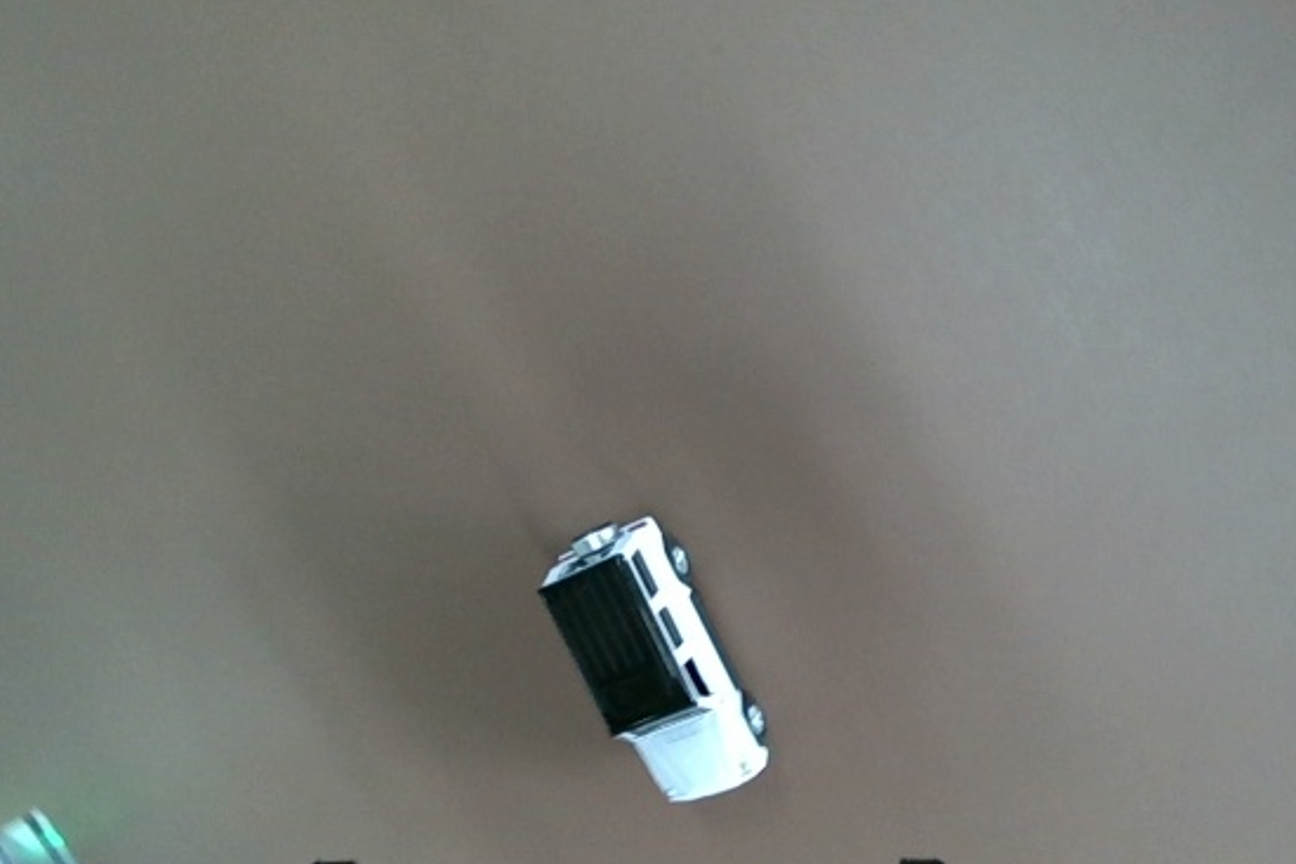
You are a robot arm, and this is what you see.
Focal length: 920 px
The white jeep toy seen at (620,599) has a width of 0.057 m.
Measured along its longest side, the white jeep toy seen at (620,599) is about 0.126 m.
Along the camera's viewing axis, the white jeep toy seen at (620,599) is 0.368 m out.
